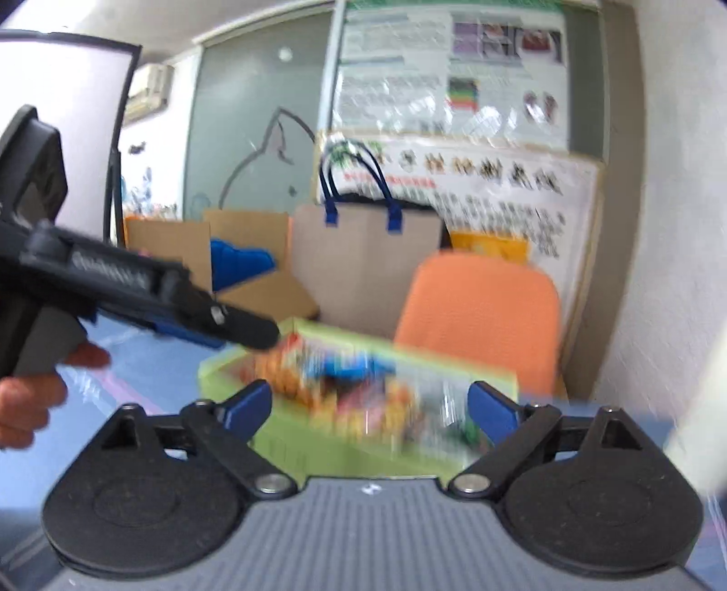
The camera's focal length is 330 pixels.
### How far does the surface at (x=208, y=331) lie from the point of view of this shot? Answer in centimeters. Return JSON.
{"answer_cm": 14}

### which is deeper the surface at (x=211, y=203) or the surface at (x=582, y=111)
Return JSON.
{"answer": "surface at (x=211, y=203)"}

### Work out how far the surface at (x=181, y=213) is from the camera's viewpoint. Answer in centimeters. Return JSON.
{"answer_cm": 150}

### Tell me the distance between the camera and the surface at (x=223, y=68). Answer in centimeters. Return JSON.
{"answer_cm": 121}

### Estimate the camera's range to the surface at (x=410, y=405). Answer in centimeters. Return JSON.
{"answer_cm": 28}

